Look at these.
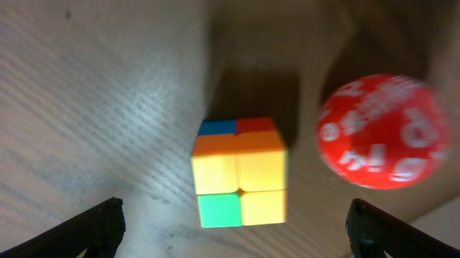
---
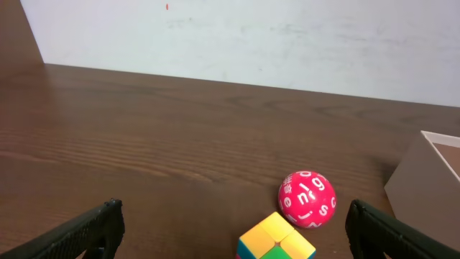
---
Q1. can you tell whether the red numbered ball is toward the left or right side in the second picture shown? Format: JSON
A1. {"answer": "right"}

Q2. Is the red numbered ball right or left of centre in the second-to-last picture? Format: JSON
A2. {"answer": "right"}

